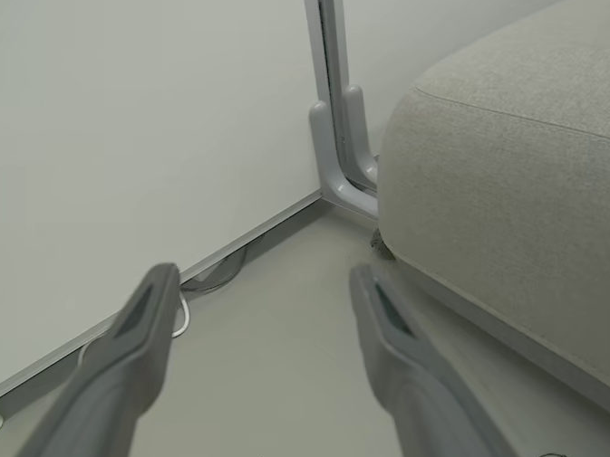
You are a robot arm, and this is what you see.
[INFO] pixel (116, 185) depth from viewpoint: 0.583 meters
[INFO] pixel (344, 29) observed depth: 0.725 meters
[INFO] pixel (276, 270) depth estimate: 0.792 meters
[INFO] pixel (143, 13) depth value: 0.525 meters
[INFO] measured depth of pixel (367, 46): 0.772 meters
